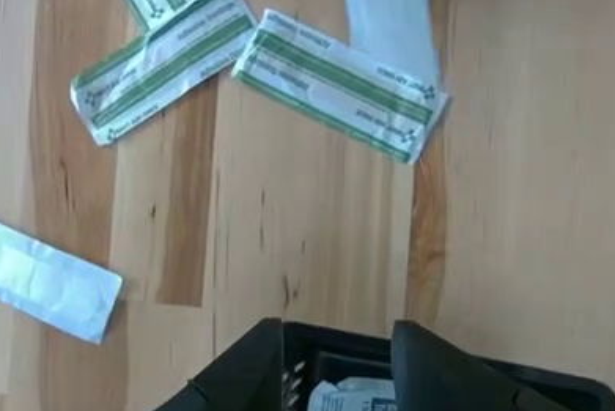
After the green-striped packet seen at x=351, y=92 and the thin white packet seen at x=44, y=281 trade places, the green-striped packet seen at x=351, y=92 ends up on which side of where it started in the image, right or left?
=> Left
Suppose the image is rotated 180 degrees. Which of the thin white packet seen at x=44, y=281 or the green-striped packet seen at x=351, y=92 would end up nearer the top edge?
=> The thin white packet
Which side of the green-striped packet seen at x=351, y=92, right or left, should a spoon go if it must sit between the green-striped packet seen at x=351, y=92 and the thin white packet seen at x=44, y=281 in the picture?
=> Left
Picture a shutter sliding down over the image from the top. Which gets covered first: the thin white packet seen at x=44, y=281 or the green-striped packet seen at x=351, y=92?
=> The green-striped packet
